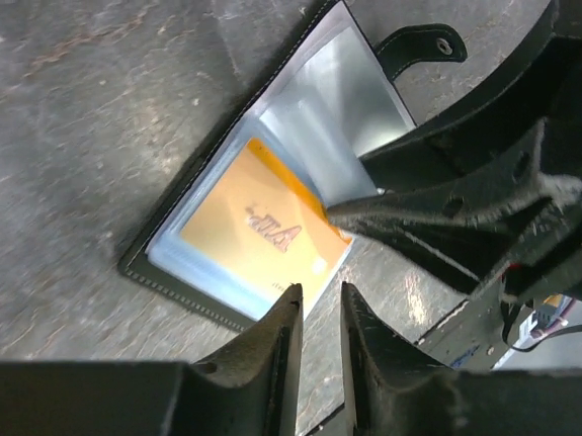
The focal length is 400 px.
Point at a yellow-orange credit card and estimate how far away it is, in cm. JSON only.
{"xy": [260, 223], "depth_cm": 18.6}
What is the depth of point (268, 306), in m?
0.20
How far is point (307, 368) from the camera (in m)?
0.25
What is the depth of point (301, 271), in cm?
21.0
